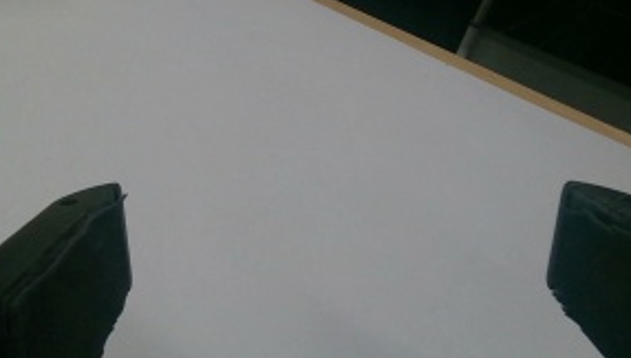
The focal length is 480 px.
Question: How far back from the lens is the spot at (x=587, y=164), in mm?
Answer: 361 mm.

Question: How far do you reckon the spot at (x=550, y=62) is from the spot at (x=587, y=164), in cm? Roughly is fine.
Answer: 147 cm.

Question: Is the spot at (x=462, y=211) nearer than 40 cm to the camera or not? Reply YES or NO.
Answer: YES.

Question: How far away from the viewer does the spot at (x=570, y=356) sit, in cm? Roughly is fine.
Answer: 21 cm.

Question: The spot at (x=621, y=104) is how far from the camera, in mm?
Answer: 1601 mm.

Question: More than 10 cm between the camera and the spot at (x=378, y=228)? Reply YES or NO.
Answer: YES.

